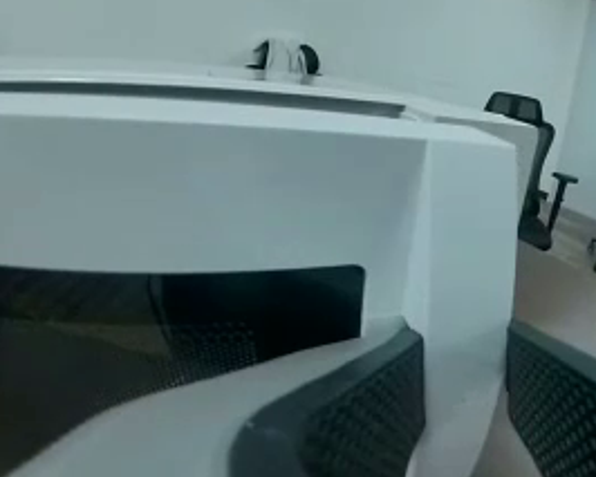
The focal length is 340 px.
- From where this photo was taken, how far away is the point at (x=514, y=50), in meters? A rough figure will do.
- I'd say 2.2 meters.
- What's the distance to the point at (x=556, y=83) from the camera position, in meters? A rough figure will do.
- Approximately 2.5 meters.
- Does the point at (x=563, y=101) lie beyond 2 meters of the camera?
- Yes
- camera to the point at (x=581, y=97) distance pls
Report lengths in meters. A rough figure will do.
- Approximately 2.3 meters.
